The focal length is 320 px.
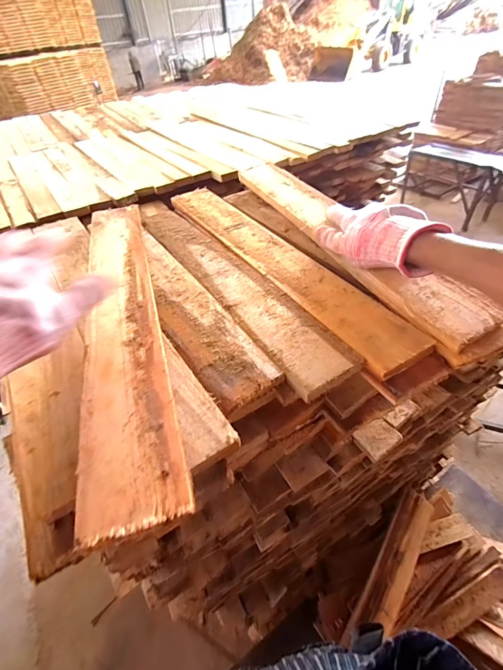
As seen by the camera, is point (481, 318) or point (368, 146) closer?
point (481, 318)

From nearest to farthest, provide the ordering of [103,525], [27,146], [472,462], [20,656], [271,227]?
[103,525]
[271,227]
[27,146]
[20,656]
[472,462]

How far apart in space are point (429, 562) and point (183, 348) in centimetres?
114.2

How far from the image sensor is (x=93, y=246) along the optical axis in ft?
1.461

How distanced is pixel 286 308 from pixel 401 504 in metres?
1.011

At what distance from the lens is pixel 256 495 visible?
45.3cm

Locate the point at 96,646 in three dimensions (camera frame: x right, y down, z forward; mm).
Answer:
(-732, 1468, 1528)

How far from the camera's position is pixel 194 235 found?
48.5cm

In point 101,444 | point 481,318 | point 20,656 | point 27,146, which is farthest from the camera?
point 20,656

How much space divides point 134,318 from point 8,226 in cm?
37.0

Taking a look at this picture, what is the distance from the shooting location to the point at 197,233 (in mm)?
489

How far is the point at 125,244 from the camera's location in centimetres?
44.6

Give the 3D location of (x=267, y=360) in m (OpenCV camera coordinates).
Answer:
(0.015, 0.024, 0.308)

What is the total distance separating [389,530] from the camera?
3.304 feet

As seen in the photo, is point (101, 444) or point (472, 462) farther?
point (472, 462)

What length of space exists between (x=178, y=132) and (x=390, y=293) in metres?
0.850

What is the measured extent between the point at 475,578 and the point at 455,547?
105 millimetres

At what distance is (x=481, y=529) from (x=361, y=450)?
119.0cm

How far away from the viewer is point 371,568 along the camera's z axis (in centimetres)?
94.6

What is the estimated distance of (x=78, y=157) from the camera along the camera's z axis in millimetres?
782

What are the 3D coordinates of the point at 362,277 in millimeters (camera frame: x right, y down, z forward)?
(136, -70, 396)

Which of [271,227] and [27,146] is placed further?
[27,146]

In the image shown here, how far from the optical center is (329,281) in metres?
0.388
